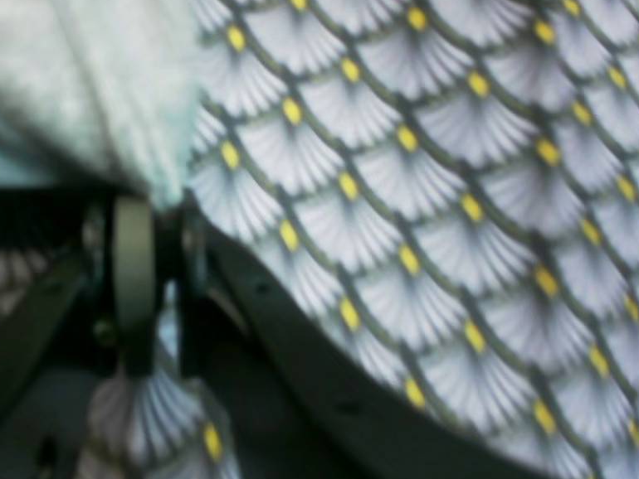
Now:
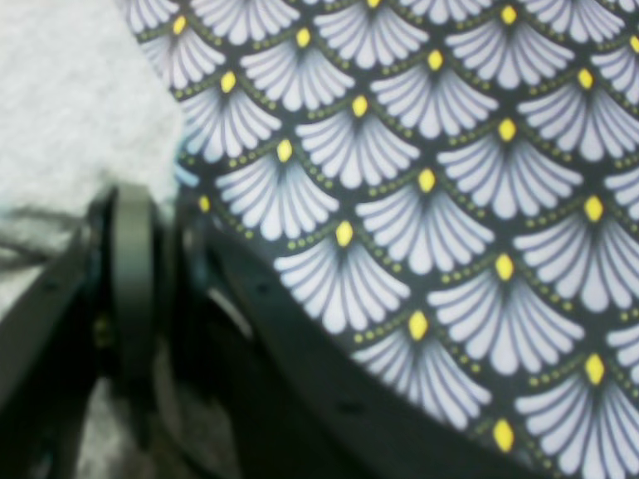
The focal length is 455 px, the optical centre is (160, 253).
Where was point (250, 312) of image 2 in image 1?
on the gripper
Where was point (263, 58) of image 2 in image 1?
out of view
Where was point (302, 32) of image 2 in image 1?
out of view
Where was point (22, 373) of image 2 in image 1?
on the gripper
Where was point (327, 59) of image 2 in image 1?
out of view
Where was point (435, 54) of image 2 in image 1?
out of view
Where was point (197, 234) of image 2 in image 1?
on the gripper
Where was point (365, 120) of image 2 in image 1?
out of view
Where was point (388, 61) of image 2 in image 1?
out of view
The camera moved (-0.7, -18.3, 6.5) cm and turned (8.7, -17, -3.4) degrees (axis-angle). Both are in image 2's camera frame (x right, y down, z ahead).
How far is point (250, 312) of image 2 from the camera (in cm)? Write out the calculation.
Same point in image 1: it moves with the camera, so can't triangulate
Estimated depth ≈ 7.5 cm
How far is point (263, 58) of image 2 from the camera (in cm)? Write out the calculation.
Same point in image 1: out of view, so can't triangulate
Estimated depth ≈ 13.1 cm
